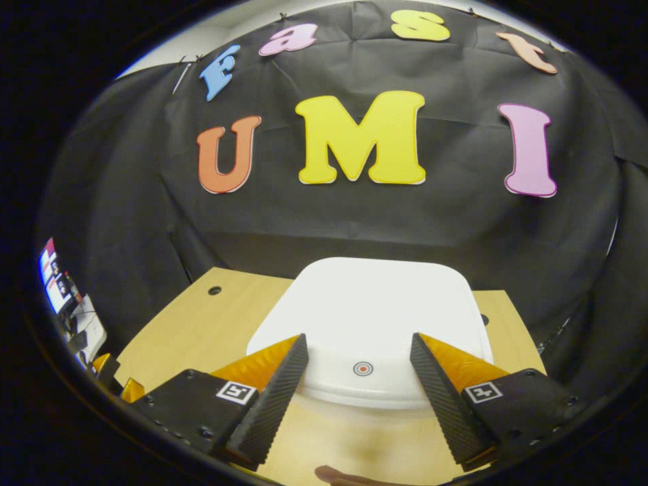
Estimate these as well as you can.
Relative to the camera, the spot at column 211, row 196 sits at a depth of 0.73 meters.
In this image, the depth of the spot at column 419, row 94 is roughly 0.38 meters.
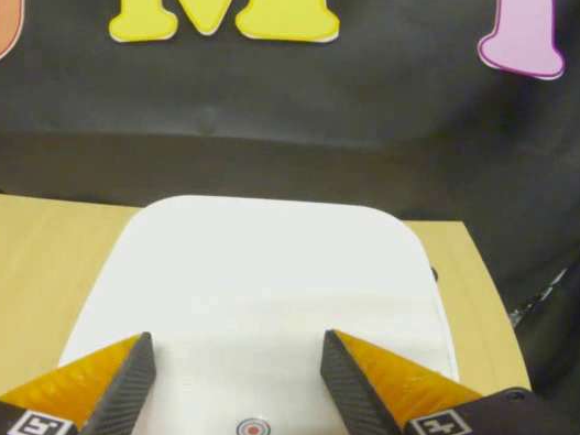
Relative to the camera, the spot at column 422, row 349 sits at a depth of 0.17 meters.
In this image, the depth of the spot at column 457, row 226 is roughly 0.69 meters.
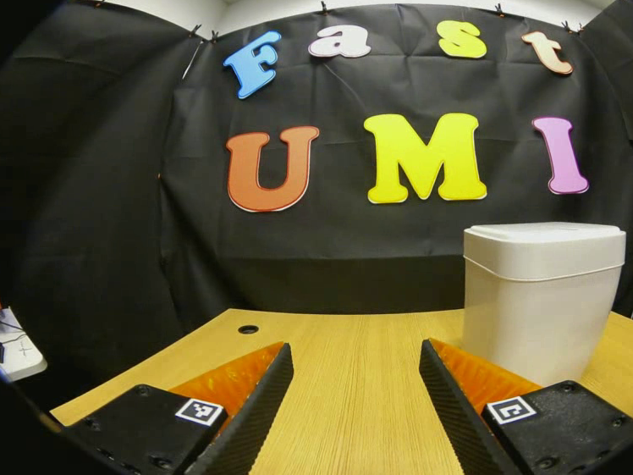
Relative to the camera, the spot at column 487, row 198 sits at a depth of 0.62 meters.
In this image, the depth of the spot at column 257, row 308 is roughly 0.80 meters.
